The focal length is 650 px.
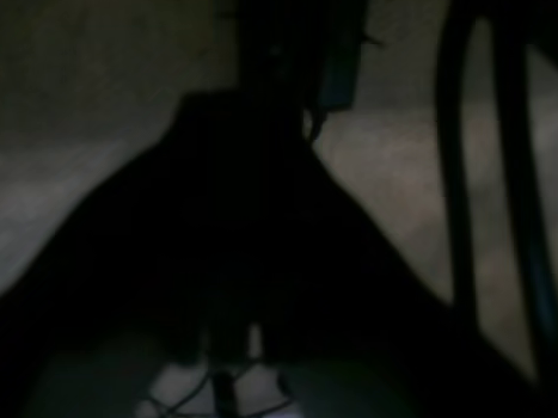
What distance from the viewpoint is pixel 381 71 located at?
70.3cm

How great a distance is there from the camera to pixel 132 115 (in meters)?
0.650

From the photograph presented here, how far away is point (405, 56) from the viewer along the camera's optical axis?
2.279ft

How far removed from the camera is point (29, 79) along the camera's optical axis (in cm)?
61.1

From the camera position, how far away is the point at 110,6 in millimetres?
572

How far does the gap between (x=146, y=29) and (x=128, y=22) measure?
0.018 metres

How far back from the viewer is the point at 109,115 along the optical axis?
2.122 feet

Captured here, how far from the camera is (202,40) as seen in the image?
0.606m

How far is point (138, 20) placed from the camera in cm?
58.6

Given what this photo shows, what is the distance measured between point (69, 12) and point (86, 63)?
53 millimetres

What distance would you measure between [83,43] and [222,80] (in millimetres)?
139

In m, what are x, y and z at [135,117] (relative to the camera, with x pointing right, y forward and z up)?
(-0.148, 0.652, 0.094)

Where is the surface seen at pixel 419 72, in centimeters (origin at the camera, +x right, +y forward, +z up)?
(14.9, 70.8, 14.8)

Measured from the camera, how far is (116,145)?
672 millimetres

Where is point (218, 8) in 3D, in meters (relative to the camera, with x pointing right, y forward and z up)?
(-0.057, 0.587, 0.185)

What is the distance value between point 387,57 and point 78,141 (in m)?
0.338
